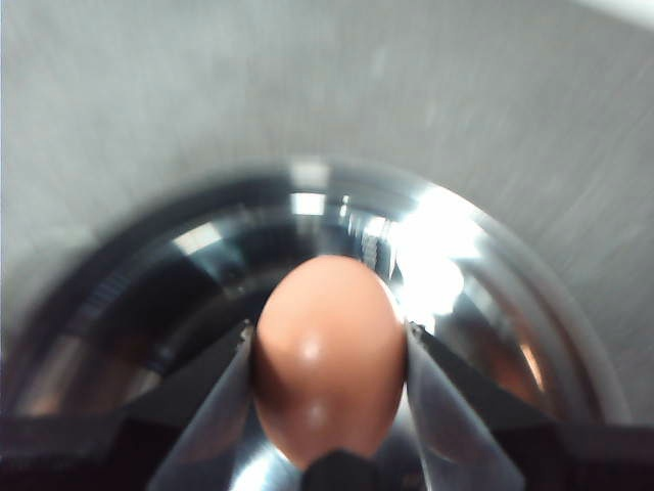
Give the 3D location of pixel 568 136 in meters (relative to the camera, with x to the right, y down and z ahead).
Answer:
(0.184, -0.085, 0.366)

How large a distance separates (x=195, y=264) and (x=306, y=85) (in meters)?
0.248

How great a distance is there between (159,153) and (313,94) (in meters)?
0.145

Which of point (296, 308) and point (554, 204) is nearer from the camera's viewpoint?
point (296, 308)

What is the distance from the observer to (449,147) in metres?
0.373

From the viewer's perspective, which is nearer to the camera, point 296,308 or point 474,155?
point 296,308

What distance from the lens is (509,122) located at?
378mm

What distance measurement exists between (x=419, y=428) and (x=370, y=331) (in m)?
0.026

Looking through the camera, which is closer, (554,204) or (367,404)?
(367,404)

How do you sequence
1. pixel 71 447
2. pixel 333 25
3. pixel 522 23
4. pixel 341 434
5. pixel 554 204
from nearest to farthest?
pixel 71 447
pixel 341 434
pixel 554 204
pixel 522 23
pixel 333 25

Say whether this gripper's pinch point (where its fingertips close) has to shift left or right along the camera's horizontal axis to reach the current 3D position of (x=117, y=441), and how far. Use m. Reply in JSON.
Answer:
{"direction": "left", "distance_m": 0.028}

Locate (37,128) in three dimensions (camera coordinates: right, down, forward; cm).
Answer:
(-27.5, -10.7, 42.7)

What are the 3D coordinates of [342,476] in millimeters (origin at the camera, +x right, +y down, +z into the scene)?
(1, 38, 76)

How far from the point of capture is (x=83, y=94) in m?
0.442

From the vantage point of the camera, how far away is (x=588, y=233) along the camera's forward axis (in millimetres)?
328

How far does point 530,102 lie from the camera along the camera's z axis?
1.262 ft

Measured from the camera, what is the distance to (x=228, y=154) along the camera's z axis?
0.393 metres

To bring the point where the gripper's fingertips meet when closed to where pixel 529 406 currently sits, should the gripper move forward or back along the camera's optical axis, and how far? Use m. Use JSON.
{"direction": "back", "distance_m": 0.035}

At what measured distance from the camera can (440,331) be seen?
216mm

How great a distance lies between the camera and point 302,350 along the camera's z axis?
4.38 inches

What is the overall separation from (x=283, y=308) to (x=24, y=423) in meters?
0.069

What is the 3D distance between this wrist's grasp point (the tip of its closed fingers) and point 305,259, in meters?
0.116

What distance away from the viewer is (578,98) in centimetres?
38.2

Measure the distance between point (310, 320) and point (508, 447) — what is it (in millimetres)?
55

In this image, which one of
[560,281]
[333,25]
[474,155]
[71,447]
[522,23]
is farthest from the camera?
[333,25]

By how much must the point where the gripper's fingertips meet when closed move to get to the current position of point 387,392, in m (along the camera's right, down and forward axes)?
(0.012, 0.008, -0.008)

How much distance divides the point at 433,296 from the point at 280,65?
310 millimetres
